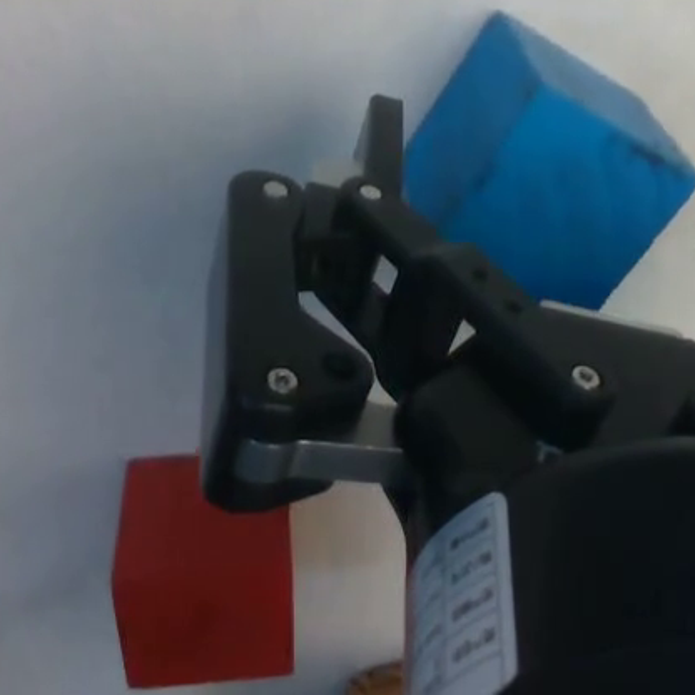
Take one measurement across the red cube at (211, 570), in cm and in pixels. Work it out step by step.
True size ≈ 4.8 cm
Edges: (112, 573), (290, 568)
Size in the image = sqrt((290 - 112)^2 + (573 - 568)^2) = 178 px
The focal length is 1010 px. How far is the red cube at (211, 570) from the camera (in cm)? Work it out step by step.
Distance from the camera = focal length * true size / size in the image = 1010 * 4.8 / 178 = 27.2 cm
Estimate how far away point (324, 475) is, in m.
0.146
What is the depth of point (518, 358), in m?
0.146
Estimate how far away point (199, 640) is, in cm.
29.6
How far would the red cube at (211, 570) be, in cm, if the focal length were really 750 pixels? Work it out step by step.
Distance from the camera = focal length * true size / size in the image = 750 * 4.8 / 178 = 20.2 cm
